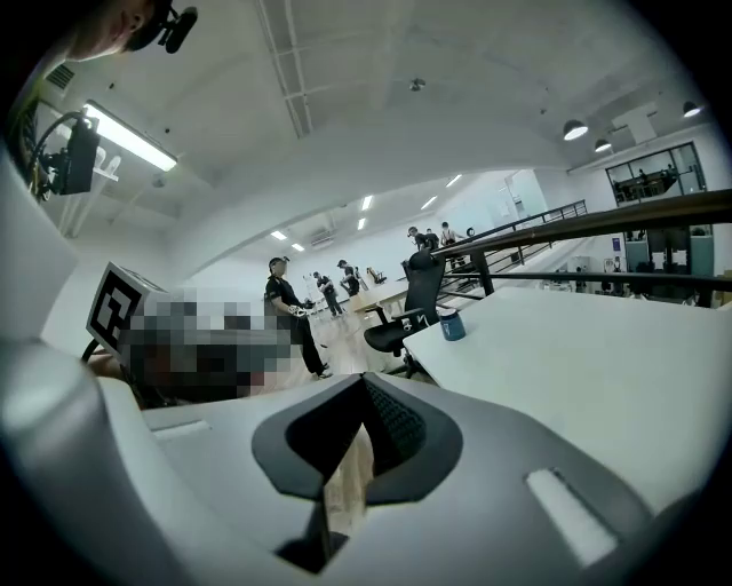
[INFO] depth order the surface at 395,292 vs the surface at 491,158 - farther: The surface at 491,158
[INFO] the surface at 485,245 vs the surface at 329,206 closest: The surface at 485,245
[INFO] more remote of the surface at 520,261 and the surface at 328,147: The surface at 520,261
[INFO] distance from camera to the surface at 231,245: 2.25 meters
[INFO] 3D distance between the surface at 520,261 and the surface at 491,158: 2.27 meters
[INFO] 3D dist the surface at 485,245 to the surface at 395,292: 1.08 meters
